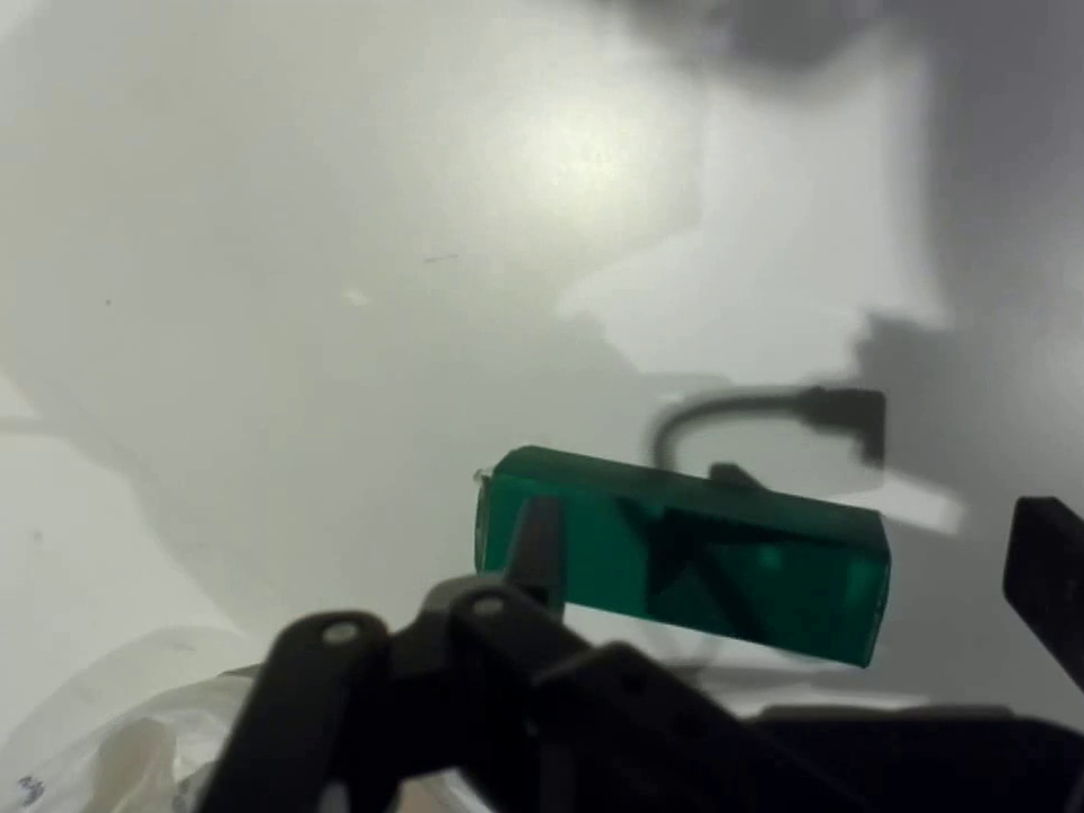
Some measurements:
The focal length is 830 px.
Physically, the green block @ x=748, y=562 is about 4.5 inches in length.
The real width of the green block @ x=748, y=562 is roughly 1.7 inches.
The green block @ x=748, y=562 sits 8.9 inches from the camera.
